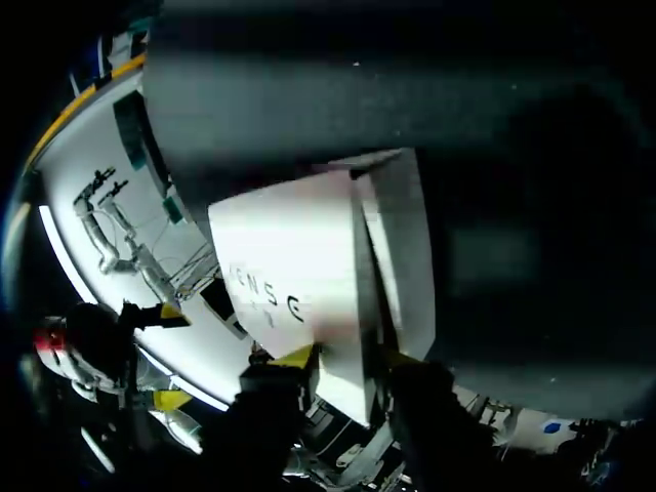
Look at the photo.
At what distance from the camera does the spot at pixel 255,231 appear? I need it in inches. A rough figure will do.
5in.
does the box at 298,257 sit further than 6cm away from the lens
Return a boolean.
True
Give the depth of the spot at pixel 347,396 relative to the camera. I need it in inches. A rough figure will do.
5in.
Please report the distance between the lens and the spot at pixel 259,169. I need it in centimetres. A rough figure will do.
16cm.
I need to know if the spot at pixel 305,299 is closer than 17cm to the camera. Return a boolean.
True
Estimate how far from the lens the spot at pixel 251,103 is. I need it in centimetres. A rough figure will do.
11cm.
